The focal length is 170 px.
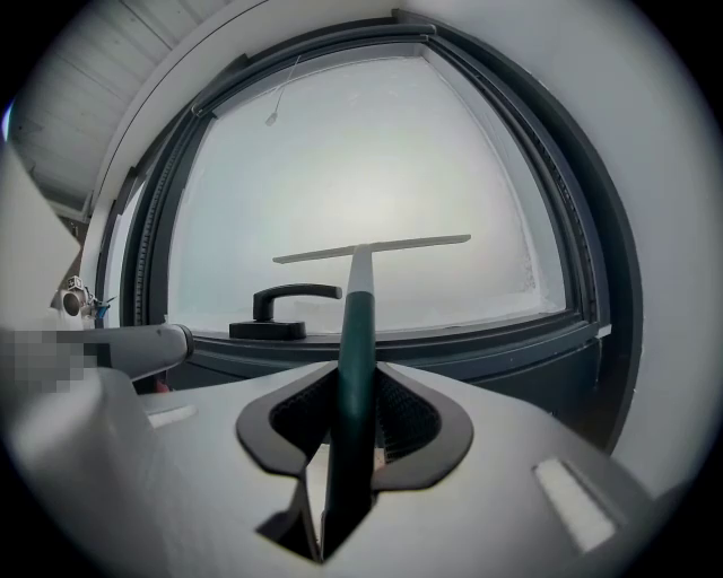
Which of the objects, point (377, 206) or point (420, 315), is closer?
point (420, 315)

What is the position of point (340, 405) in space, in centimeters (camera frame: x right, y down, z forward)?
(-1.2, 6.6, 8.1)

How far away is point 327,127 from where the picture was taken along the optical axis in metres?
0.258

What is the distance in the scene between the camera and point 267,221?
0.251 metres

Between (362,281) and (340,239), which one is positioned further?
(340,239)

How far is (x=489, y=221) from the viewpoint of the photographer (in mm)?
198

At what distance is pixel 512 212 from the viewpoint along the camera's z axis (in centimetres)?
19.3

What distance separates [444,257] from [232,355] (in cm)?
28.7

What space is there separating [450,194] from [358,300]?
209 mm

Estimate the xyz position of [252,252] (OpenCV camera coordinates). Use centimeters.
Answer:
(-17.9, -5.2, 25.0)

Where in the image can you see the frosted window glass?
(374, 158)

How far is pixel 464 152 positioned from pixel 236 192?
1.399ft

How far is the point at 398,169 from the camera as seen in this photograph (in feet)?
0.738

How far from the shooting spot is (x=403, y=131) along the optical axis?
9.09 inches

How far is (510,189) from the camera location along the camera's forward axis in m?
0.193

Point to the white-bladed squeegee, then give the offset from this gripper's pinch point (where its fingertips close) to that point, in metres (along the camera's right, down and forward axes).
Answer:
(359,316), offset (0.006, -0.032, 0.003)

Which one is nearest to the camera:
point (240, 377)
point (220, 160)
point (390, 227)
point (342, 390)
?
point (342, 390)

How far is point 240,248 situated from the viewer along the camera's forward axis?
255mm

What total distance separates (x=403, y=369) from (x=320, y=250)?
0.614 ft
